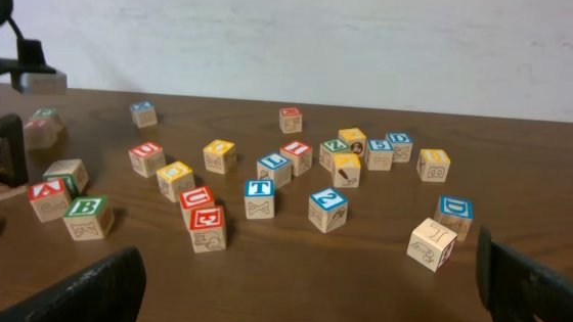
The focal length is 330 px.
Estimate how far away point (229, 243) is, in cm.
32.5
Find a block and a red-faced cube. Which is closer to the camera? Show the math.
Block: pixel (432, 237), depth ~ 29.9 cm
Red-faced cube: pixel (296, 151), depth ~ 41.5 cm
Comparison: 29.9 < 41.5
Closer: block
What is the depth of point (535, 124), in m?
0.579
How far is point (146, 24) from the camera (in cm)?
58.4
